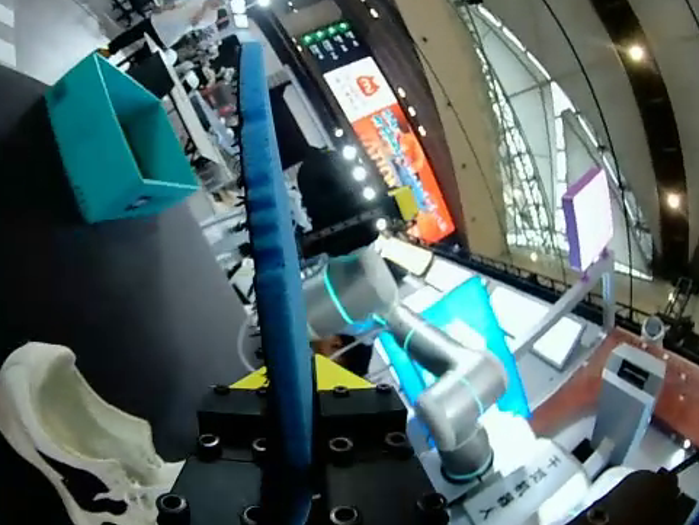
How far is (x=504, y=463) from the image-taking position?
20.47 inches

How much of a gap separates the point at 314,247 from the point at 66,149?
18.85 inches

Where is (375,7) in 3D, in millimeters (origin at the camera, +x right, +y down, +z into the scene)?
(815, -5435, 4981)

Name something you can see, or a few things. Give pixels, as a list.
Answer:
- insole [275,245]

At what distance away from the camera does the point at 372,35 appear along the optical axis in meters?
5.742

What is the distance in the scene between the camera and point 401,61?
5.562 m

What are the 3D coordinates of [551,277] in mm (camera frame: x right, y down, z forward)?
(3462, 312, 4420)

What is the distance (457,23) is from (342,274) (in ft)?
19.388

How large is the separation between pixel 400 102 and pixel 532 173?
3.407 meters

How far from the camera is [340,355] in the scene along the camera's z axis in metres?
1.286

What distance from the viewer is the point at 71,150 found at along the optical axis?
1.103 ft

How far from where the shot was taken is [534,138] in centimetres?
459.6

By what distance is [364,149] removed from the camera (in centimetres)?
653.0

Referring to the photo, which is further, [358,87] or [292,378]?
[358,87]

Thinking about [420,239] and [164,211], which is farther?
[420,239]

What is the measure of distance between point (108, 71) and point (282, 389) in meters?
0.695

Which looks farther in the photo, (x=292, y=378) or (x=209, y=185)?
(x=209, y=185)

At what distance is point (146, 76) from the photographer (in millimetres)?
1426
